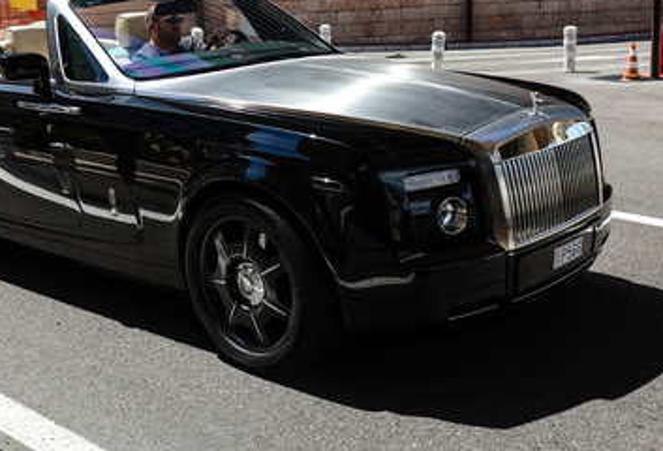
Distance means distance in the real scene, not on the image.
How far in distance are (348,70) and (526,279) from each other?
143cm

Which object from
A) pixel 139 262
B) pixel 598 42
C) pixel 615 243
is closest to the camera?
pixel 139 262

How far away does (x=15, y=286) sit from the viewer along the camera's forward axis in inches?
212

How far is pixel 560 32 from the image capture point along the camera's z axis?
2487 centimetres

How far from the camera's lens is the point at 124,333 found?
4.65 m

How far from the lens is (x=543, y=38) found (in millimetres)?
24720

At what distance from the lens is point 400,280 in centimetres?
365

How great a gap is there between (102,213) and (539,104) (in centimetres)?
206

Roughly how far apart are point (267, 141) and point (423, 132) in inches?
24.3

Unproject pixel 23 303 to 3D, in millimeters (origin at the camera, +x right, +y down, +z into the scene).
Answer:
(-1632, 413, 5118)

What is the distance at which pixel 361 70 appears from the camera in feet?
15.4

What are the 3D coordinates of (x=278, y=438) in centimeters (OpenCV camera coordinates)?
(-19, 78, 357)

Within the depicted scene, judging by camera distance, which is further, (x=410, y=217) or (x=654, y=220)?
(x=654, y=220)

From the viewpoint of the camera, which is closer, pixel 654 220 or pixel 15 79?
pixel 15 79

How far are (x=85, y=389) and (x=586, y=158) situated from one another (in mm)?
2391

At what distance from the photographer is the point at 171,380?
4100mm

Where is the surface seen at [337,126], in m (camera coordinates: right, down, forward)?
(0.02, -0.39, 3.82)

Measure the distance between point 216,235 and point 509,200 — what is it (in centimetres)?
122

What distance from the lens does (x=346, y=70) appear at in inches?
185

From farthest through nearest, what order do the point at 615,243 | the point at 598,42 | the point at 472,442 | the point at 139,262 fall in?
the point at 598,42, the point at 615,243, the point at 139,262, the point at 472,442

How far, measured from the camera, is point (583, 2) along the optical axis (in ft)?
81.2

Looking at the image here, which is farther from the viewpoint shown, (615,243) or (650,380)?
(615,243)

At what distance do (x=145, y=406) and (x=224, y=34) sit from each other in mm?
2110
